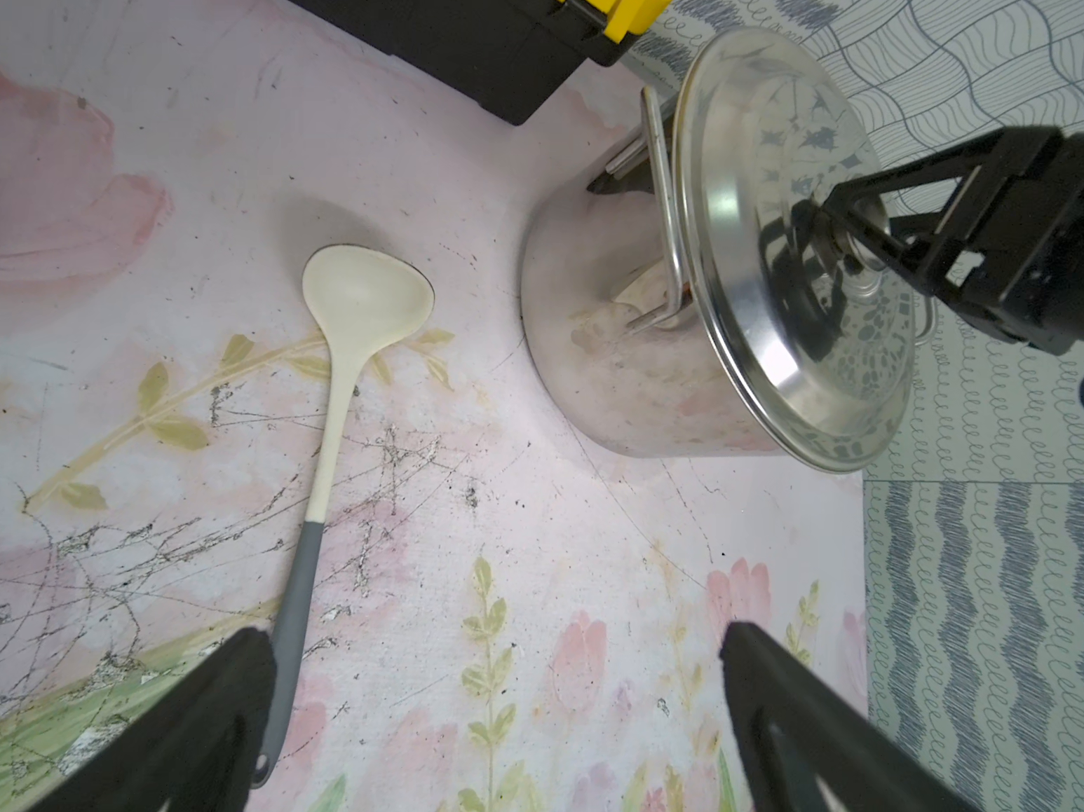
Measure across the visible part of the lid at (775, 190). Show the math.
Actual size ≈ 25.3 cm
Edge pixels: (734, 30), (848, 471)
Apparent size = √((848 − 734)² + (471 − 30)²) = 455 px
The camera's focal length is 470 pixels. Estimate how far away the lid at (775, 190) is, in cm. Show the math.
Depth = focal length × actual size / apparent size = 470 × 25.3 / 455 = 26.1 cm
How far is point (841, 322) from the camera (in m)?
0.278
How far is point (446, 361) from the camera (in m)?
0.348
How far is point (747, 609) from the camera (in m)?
0.473
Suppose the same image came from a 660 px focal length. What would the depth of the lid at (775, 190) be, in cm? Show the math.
Depth = focal length × actual size / apparent size = 660 × 25.3 / 455 = 36.7 cm
